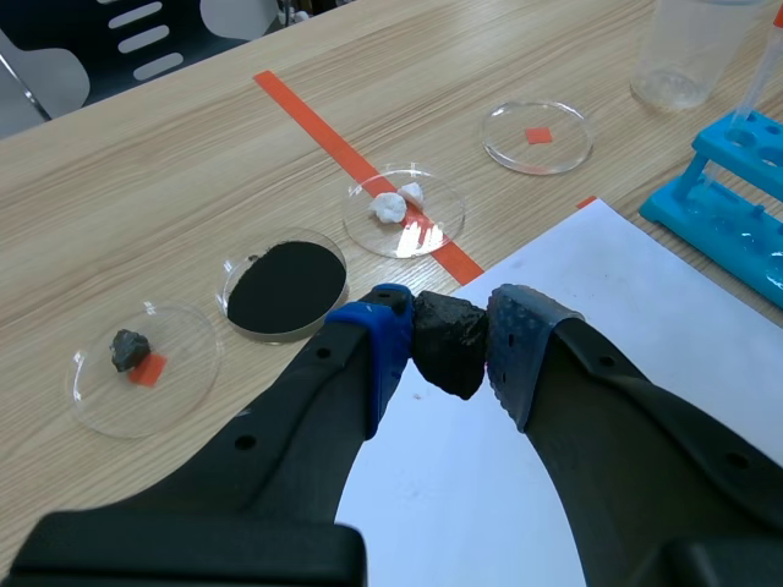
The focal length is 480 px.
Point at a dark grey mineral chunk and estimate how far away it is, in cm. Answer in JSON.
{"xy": [449, 327], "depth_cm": 13.9}
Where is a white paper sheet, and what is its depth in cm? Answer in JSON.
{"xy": [449, 498], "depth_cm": 25.3}
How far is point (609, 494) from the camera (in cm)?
9.2
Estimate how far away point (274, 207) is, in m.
0.377
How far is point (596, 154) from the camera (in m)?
0.397
